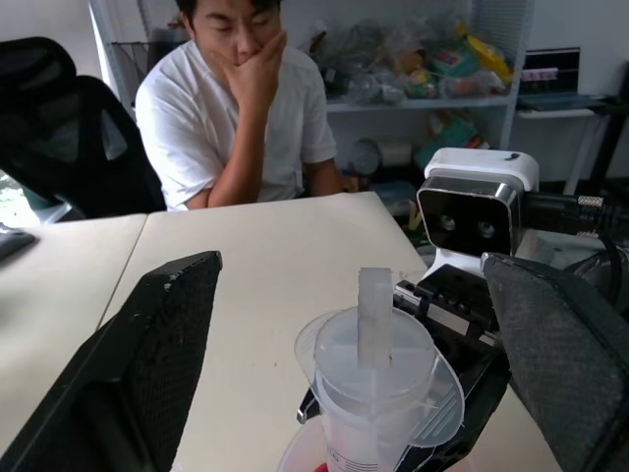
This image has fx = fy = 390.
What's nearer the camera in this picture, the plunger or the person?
The plunger.
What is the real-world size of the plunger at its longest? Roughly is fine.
29 mm.
